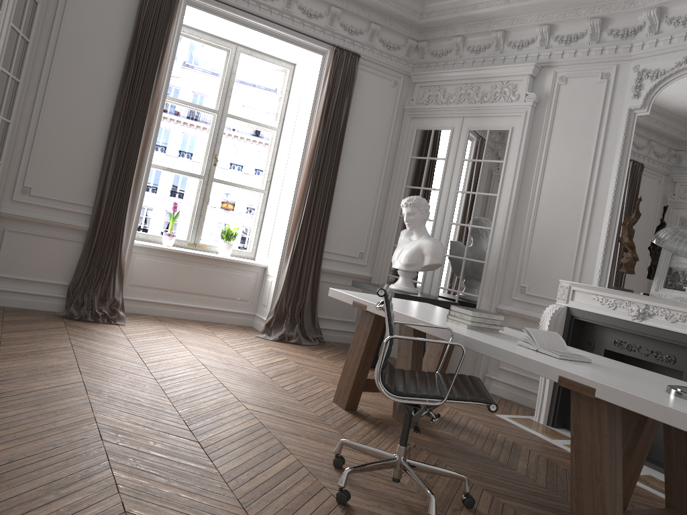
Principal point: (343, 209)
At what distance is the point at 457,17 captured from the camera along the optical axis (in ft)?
20.4

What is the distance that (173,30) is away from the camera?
5.48m

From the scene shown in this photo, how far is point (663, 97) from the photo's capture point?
4.76 meters

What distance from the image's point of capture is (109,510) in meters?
2.08

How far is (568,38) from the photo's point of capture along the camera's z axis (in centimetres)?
554

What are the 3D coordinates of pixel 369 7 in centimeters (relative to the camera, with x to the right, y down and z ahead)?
(28, -219, 642)

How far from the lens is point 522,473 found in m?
3.37

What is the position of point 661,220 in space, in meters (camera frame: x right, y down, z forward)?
(2.45, 0.08, 4.57)

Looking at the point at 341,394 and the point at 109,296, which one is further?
the point at 109,296

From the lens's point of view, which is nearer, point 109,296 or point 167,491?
point 167,491

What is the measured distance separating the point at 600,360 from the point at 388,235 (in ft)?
12.1

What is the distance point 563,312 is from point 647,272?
705 millimetres

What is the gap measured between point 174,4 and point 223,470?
14.1 ft

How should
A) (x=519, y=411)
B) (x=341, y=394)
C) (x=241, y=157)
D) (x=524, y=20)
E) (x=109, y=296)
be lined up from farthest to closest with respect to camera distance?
1. (x=241, y=157)
2. (x=524, y=20)
3. (x=109, y=296)
4. (x=519, y=411)
5. (x=341, y=394)

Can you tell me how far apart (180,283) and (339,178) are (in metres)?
2.00

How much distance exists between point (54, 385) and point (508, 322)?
12.6ft

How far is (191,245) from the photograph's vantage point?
6411mm

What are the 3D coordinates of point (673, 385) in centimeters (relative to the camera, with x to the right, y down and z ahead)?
(148, 79, 266)

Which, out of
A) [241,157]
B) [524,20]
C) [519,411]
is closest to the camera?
[519,411]

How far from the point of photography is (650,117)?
483cm

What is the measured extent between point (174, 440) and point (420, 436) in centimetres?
158

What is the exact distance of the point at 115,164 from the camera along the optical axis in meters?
5.30

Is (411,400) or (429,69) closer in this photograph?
(411,400)
